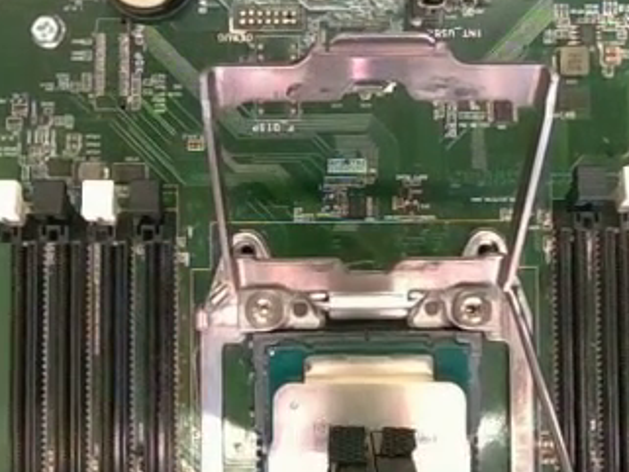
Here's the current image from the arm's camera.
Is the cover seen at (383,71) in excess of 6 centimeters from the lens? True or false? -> true
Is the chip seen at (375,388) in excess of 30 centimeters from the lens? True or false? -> false
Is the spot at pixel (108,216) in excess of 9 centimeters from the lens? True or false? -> true
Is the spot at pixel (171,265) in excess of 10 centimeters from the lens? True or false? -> true
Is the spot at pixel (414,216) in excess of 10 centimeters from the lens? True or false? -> true
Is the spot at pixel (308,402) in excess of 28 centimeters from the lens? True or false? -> false
